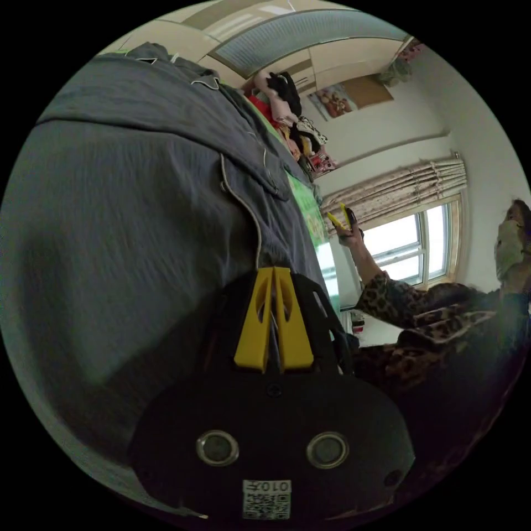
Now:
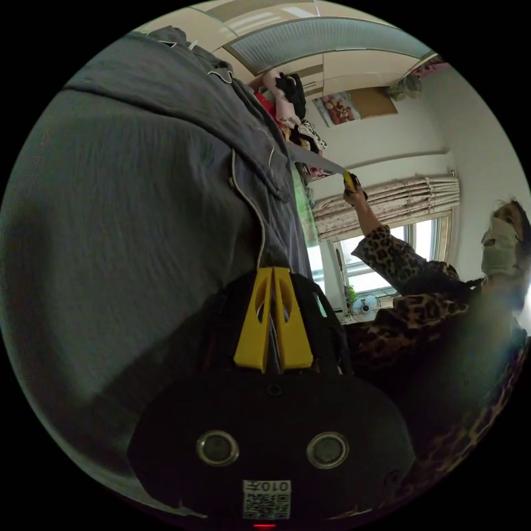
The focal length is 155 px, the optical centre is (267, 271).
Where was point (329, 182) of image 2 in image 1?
[334, 176]
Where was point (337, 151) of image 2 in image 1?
[338, 145]
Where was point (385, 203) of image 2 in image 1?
[393, 193]
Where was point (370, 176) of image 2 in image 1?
[375, 166]
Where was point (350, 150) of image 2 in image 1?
[352, 142]
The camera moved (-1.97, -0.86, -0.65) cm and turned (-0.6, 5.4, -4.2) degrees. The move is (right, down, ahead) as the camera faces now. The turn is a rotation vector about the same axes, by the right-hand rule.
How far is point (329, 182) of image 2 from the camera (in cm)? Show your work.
Match in image 1: (334, 176)
Lens distortion: too large to triangulate
Estimated depth ~ 187.8 cm
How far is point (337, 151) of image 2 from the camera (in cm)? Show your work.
Match in image 1: (338, 145)
Lens distortion: too large to triangulate
Estimated depth ~ 166.6 cm
